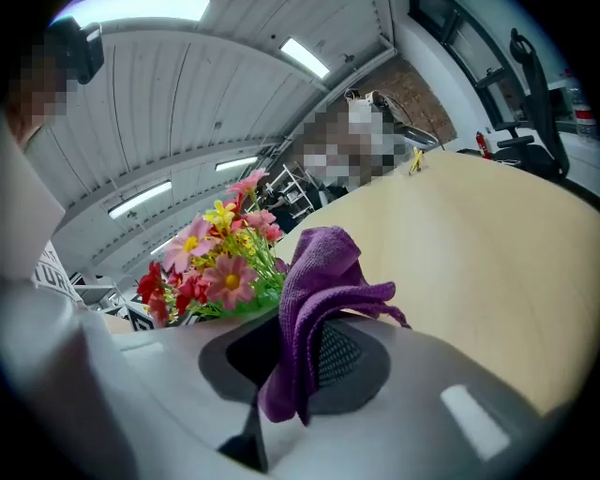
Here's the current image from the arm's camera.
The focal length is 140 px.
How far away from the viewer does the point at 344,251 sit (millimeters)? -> 82 millimeters
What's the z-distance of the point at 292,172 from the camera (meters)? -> 4.236 meters
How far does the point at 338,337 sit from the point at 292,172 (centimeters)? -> 465.1 centimeters
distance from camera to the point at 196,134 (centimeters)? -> 182.6 centimeters
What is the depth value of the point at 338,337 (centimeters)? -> 7.6 centimeters
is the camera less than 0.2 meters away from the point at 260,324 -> Yes
